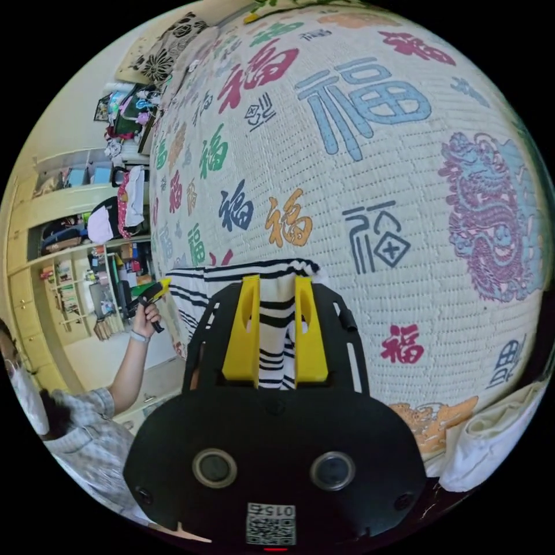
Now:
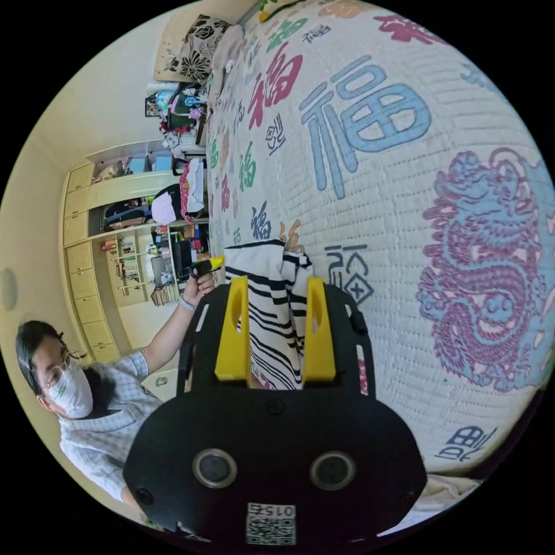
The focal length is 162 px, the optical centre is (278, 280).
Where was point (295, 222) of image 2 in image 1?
[294, 192]
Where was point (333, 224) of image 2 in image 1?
[351, 185]
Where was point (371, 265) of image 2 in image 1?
[403, 219]
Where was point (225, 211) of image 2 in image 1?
[174, 212]
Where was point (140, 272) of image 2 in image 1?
[80, 303]
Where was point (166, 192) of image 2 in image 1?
[103, 207]
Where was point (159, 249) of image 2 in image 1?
[96, 274]
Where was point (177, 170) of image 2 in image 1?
[116, 180]
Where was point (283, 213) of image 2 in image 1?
[274, 187]
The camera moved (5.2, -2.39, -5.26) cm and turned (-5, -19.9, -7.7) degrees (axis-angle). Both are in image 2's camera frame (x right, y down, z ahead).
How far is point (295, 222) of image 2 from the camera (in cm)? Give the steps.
Match in image 1: (294, 192)
Lens distortion: too large to triangulate
Estimated depth ≈ 16.6 cm
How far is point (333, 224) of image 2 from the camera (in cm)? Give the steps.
Match in image 1: (351, 185)
Lens distortion: too large to triangulate
Estimated depth ≈ 12.5 cm
